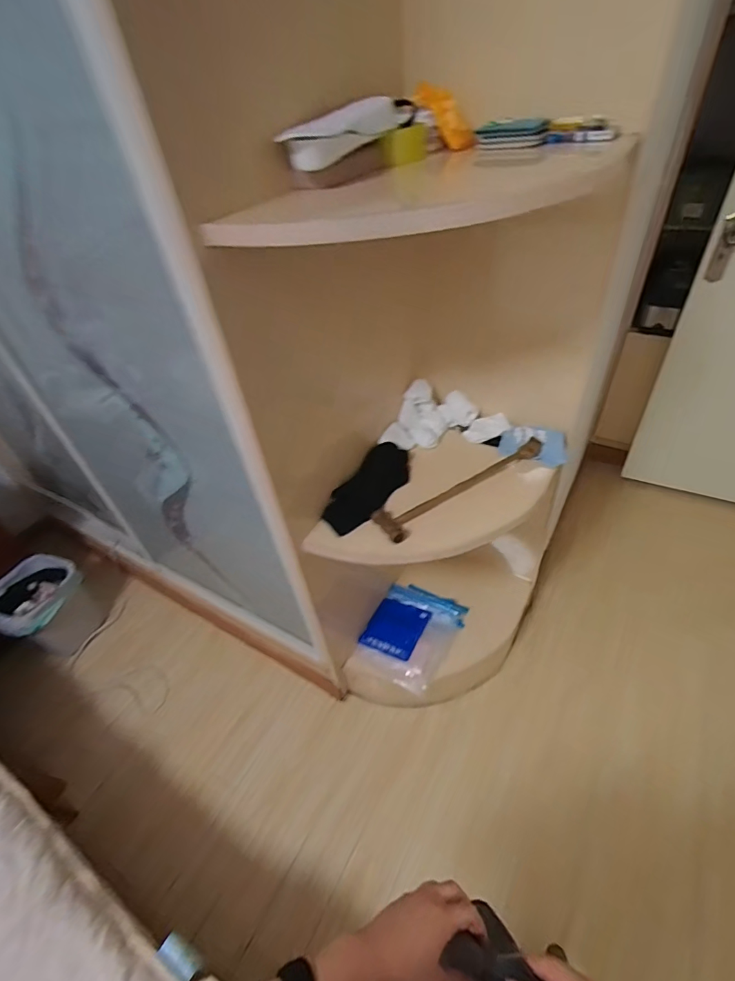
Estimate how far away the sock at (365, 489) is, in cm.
102.7
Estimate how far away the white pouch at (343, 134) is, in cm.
65.5
